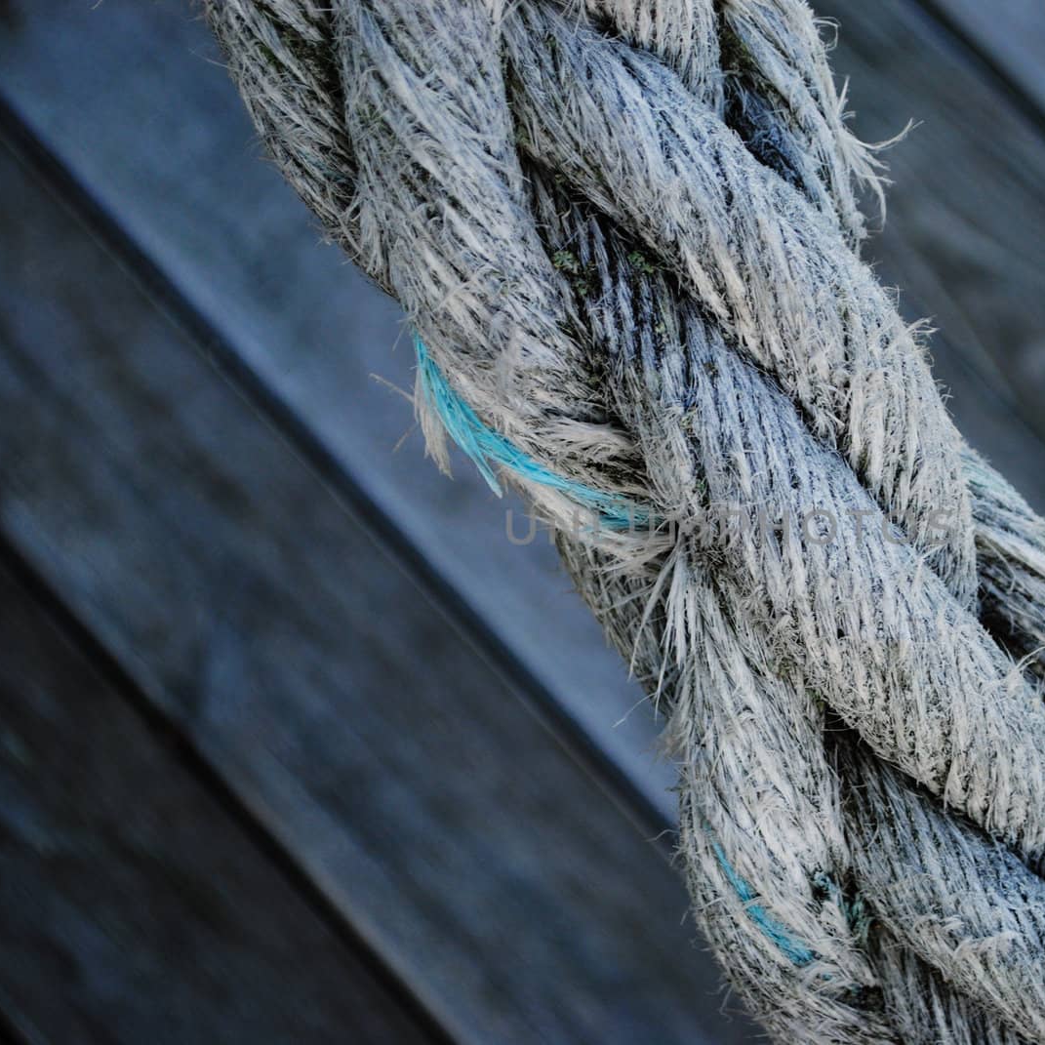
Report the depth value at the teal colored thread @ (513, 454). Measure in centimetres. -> 20cm
